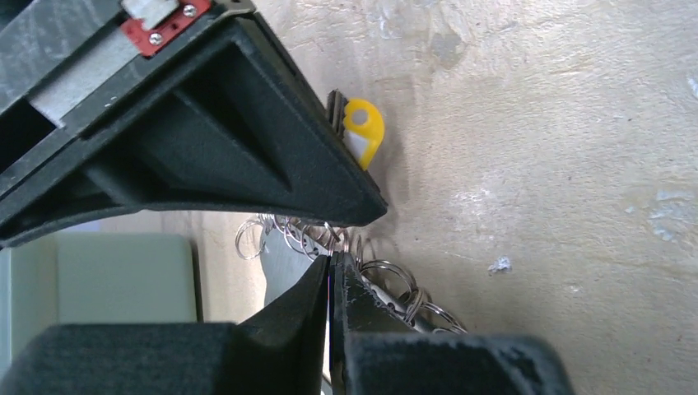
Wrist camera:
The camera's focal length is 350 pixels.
Point <452, 262> appears at a camera distance of 13.0 cm.
The estimated depth of point <508, 174> from the camera is 11.6 cm.
Point <332, 187> lies at roughly 12.5 cm from the camera.
In this image, the depth of point <229, 178> is roughly 11.7 cm.
Measured in 3D, the distance from point <332, 187> to point <646, 260> is 9.3 cm.
Measured from the camera, point <646, 260> is 9.1 cm away.
distance from point <229, 178> to point <597, 20> is roughly 12.0 cm
